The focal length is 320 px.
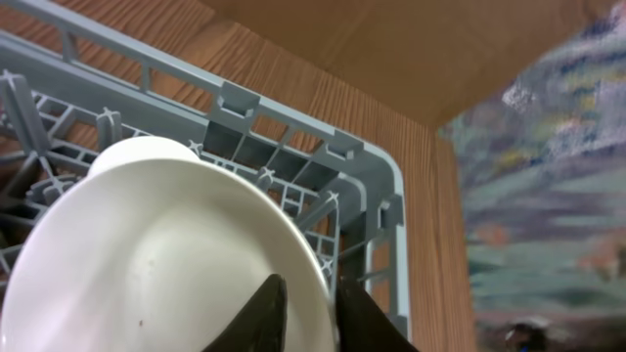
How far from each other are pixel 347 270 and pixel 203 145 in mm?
168

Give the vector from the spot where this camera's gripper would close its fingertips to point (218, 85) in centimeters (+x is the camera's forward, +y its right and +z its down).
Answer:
(13.7, -6.7, -10.0)

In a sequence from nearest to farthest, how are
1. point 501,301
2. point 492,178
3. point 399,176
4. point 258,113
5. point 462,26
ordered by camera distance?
1. point 258,113
2. point 399,176
3. point 462,26
4. point 492,178
5. point 501,301

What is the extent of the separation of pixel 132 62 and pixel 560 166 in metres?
0.658

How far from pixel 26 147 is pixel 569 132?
2.130ft

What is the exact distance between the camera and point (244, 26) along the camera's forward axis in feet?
1.429

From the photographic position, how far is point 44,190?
0.217 metres

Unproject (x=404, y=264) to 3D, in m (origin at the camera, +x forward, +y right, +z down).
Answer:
(0.224, 0.066, 0.064)

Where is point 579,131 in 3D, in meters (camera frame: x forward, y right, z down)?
(0.478, 0.408, -0.065)

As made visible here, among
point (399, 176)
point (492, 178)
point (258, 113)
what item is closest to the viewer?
point (258, 113)

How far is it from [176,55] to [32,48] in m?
0.153

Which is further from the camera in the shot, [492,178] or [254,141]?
[492,178]

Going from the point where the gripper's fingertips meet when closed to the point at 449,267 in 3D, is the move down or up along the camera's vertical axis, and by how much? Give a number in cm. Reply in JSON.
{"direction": "down", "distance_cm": 7.8}

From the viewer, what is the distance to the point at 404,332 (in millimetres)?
200

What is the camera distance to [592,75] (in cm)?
40.7

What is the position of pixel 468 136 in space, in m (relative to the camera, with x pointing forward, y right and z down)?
(0.527, 0.262, -0.063)

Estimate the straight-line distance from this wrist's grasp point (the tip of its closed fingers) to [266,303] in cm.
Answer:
2.5

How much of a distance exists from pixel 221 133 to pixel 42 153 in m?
0.127

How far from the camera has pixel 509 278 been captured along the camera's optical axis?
889 mm

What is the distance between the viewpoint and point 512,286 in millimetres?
923

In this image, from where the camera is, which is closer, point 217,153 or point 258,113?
point 258,113

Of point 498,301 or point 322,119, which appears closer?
point 322,119

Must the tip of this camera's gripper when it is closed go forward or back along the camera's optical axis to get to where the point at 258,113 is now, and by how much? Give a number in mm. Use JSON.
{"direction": "forward", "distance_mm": 150}

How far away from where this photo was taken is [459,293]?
0.370 meters

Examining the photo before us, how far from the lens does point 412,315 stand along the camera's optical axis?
32.7cm

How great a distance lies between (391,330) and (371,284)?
0.196 meters

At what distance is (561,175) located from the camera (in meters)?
0.555
